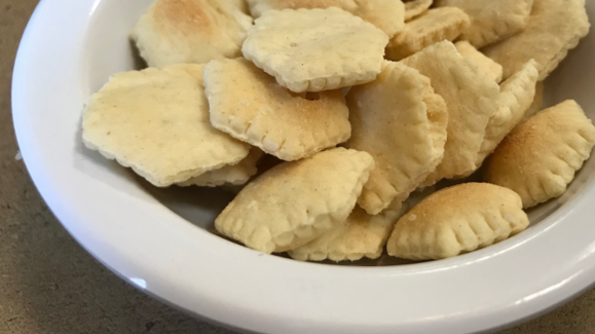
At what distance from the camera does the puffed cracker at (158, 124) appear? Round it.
The depth is 12 cm.
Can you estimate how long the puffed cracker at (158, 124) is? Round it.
Estimated 3 cm.
